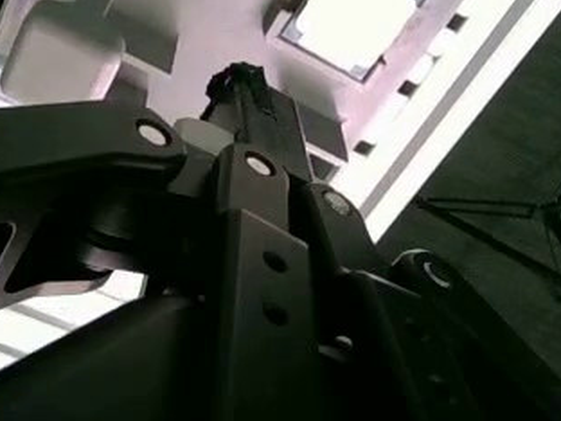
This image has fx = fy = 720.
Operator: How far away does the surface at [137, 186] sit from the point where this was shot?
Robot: 0.111 m
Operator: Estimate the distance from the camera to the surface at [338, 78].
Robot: 0.340 m
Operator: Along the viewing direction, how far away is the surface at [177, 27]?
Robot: 0.333 m
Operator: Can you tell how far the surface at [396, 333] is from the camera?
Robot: 0.095 m
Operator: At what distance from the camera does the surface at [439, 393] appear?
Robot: 0.088 m
